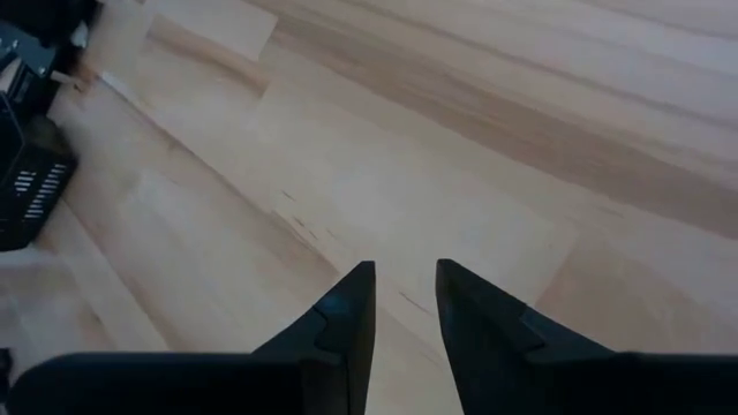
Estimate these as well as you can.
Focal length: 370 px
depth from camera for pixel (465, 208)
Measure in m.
~0.208 m.

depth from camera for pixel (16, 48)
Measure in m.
~0.469 m.

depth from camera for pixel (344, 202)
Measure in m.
~0.246 m.

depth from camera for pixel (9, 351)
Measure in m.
~0.412 m.

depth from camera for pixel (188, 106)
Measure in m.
~0.337 m.

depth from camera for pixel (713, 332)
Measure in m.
~0.153 m.

